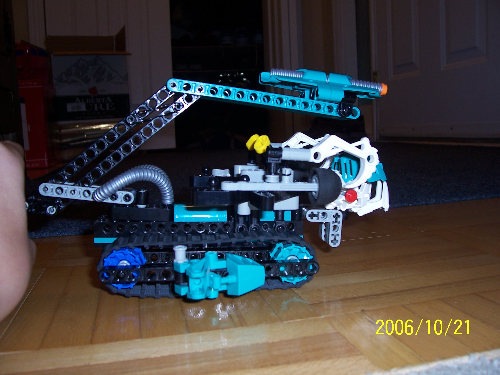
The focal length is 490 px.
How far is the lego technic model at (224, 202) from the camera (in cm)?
31.1
